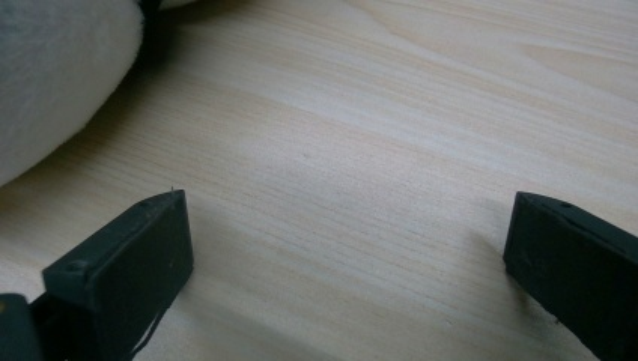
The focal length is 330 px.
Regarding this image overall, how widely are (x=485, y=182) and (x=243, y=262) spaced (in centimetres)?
8.2

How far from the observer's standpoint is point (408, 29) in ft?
0.470

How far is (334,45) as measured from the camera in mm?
137

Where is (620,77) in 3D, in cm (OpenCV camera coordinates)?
(12.1, -4.1, 13.1)

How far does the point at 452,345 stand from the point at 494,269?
26mm

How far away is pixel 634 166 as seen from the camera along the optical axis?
0.367 feet

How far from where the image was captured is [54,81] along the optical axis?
88 mm

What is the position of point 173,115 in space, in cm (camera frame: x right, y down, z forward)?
(-5.4, -2.4, 12.1)

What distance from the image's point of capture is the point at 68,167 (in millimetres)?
111

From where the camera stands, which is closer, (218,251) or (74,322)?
(74,322)

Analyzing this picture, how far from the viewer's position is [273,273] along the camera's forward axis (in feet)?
0.312

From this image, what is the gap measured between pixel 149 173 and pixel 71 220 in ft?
0.088

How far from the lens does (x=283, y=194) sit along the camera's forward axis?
10.7 centimetres

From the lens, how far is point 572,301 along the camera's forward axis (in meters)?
0.067

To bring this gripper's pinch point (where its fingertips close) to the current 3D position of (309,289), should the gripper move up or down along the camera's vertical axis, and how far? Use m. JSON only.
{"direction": "down", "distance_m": 0.025}

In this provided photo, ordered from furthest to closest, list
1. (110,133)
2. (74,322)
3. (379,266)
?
1. (110,133)
2. (379,266)
3. (74,322)

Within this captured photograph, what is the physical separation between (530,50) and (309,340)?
0.144m

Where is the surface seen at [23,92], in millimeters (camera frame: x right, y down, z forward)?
(-75, -22, 83)

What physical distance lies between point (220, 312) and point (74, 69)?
8.0cm

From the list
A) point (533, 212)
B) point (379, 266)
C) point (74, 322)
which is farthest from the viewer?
point (379, 266)

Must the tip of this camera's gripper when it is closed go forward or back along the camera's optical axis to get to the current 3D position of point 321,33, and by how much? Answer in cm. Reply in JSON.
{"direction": "forward", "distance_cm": 2.9}

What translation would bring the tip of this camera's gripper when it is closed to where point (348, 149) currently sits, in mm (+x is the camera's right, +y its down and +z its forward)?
(2, -17, 2)

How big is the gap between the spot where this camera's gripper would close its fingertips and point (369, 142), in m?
0.022

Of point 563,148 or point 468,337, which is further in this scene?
point 563,148

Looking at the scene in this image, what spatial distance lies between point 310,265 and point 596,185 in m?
0.099

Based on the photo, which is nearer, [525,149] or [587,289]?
[587,289]

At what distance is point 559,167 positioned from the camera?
0.366 ft
